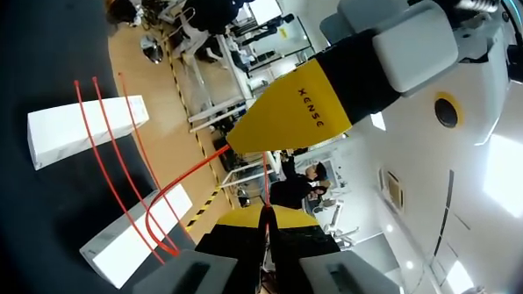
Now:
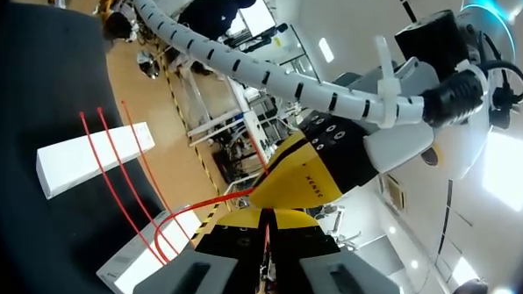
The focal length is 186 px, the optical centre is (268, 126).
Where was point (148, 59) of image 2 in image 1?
[152, 44]
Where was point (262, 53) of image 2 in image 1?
[267, 44]
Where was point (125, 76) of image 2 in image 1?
[128, 61]
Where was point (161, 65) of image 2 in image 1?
[164, 50]
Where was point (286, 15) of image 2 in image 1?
[293, 6]
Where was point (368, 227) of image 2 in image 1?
[366, 224]
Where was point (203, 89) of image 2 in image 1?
[206, 77]
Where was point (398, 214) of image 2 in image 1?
[397, 213]
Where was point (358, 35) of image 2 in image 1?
hidden
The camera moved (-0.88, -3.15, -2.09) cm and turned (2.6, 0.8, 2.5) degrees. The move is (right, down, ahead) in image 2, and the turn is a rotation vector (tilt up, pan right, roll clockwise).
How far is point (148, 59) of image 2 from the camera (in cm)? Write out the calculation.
Match in image 1: (152, 44)
Lens distortion: too large to triangulate
Estimated depth ≈ 166.0 cm
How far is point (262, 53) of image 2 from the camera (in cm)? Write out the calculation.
Match in image 1: (267, 44)
Lens distortion: too large to triangulate
Estimated depth ≈ 563.3 cm
